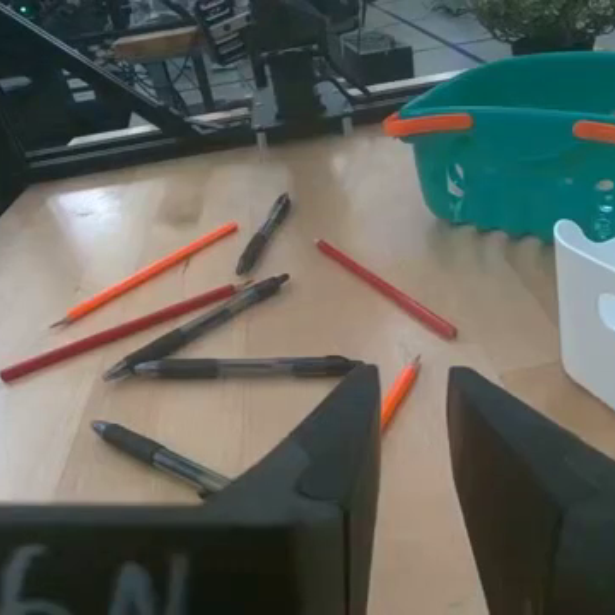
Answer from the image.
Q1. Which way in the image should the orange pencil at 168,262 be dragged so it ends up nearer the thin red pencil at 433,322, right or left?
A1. right

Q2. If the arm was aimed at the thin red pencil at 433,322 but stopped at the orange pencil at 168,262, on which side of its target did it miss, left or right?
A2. left

